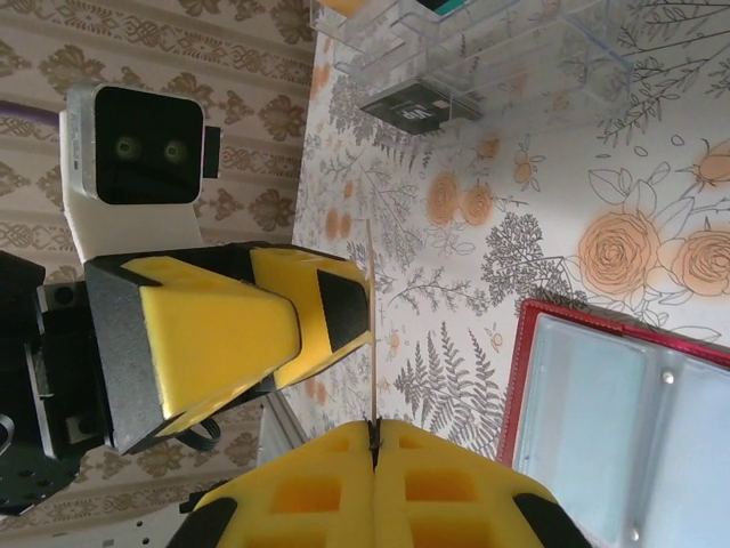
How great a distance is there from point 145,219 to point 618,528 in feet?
0.780

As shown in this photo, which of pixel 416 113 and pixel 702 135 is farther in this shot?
pixel 416 113

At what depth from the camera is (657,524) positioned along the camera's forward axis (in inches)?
7.15

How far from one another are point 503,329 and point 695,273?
4.43 inches

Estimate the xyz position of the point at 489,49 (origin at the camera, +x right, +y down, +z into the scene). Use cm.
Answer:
(8.1, -14.9, 29.4)

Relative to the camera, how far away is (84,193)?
0.155 m

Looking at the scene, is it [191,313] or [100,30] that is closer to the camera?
[191,313]

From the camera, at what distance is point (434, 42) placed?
1.157 ft

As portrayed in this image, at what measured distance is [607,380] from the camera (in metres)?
0.200

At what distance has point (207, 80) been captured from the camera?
62.3cm

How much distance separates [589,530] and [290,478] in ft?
0.652

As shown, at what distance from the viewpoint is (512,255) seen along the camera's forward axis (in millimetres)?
270

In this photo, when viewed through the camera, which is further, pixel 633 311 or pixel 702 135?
pixel 633 311

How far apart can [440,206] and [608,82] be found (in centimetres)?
14.3

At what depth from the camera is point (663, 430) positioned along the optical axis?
18.1 centimetres

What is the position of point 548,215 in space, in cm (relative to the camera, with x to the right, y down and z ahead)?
(10.0, -3.3, 24.8)

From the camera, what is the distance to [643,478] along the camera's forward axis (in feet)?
0.611

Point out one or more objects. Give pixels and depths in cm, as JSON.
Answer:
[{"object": "black card", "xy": [416, 110], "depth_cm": 31.3}]
